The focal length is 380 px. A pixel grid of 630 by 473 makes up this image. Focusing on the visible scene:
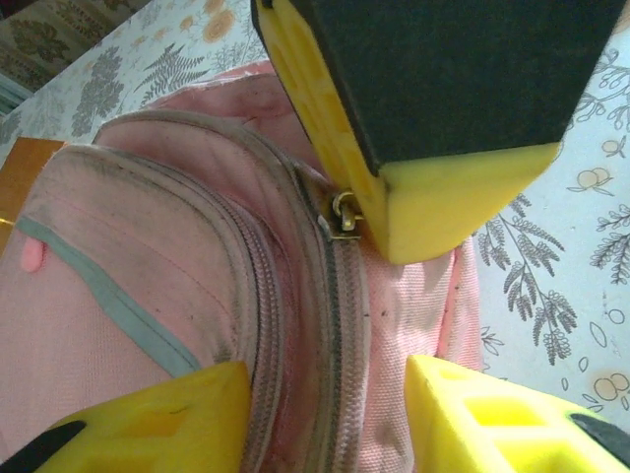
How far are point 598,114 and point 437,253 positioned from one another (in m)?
0.176

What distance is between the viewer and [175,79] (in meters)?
0.397

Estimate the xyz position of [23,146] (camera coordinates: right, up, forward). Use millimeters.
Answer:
(-365, 112, 469)

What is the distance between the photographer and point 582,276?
0.595 feet

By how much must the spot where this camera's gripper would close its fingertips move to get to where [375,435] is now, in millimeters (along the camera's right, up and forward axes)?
(13, -15, 2)

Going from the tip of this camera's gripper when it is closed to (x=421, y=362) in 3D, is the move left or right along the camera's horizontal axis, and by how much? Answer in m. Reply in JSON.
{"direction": "right", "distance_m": 0.021}

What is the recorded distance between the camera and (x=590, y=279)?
0.180 meters

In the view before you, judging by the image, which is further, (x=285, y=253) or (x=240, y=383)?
(x=285, y=253)

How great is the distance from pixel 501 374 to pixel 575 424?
0.448ft

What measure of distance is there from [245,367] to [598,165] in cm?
20.3

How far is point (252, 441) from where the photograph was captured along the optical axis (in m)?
0.091

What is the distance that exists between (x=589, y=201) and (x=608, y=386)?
0.286 ft

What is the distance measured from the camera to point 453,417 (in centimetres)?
6.4

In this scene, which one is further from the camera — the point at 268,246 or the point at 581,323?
the point at 581,323

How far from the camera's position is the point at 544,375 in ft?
0.575

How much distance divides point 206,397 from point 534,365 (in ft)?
0.542

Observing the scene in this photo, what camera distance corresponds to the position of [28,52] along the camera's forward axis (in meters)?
0.569

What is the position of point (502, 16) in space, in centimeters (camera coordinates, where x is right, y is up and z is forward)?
(2.6, 3.1, 5.4)

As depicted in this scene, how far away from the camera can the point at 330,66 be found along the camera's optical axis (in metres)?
0.055

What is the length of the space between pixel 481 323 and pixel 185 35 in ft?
1.355

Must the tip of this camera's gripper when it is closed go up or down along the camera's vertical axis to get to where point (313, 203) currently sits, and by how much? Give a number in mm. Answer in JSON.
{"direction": "up", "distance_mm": 43}

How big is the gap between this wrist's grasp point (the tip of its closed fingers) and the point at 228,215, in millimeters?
51

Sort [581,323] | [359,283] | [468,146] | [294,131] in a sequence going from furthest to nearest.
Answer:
[581,323] > [294,131] > [359,283] > [468,146]

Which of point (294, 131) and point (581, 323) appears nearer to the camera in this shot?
point (294, 131)

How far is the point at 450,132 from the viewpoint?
0.199 ft

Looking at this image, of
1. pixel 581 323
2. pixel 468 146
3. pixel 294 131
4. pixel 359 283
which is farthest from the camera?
pixel 581 323

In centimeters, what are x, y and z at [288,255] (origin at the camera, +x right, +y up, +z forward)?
(-0.8, -0.5, 10.4)
